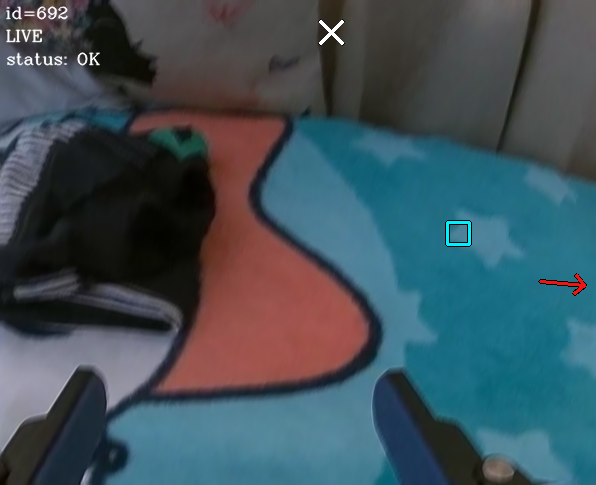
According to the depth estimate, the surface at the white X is 13 inches from the camera.
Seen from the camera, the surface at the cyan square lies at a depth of 12 inches.
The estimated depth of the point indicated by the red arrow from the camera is 11 inches.
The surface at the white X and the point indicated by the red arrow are 11 inches apart.
